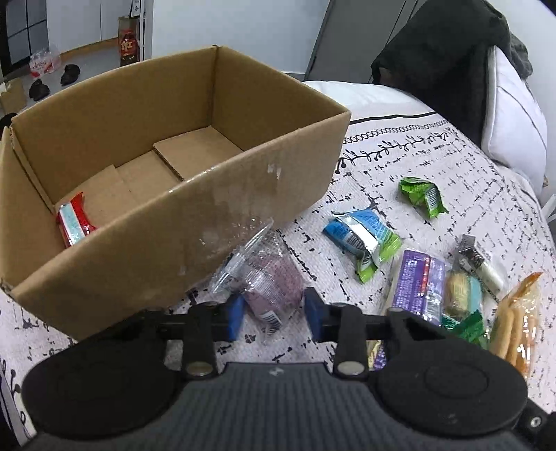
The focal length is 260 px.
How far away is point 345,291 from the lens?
0.177 m

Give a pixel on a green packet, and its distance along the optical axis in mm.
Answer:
[422, 196], 232 mm

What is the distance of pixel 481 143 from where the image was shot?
0.374m

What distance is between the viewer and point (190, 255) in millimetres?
115

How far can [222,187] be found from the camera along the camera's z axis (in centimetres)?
10.1

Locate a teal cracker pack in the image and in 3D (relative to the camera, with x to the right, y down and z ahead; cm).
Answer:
[462, 291], at (15.7, 5.1, 17.1)

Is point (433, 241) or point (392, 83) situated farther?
point (392, 83)

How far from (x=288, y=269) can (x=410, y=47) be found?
21.19 inches

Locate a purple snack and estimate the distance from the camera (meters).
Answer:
(271, 284), 0.136 meters

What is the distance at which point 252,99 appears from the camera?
0.635 ft

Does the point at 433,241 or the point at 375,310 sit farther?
the point at 433,241

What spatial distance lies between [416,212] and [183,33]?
3.830 ft

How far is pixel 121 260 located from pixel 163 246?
0.75 inches

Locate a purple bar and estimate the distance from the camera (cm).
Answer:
[419,284], 16.3 cm

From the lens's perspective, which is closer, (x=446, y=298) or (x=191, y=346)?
(x=191, y=346)

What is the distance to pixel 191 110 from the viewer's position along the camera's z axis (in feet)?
0.725

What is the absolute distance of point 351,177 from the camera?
9.45 inches

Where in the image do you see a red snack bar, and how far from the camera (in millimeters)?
(71,222), 144 millimeters

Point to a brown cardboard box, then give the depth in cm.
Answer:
(174, 226), 9.4 cm

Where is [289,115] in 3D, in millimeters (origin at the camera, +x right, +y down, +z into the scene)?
(10, -86, 176)

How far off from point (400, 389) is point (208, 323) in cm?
6.5

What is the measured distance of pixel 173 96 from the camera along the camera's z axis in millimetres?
195

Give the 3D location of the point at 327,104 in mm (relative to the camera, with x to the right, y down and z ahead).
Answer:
(34, -82, 150)
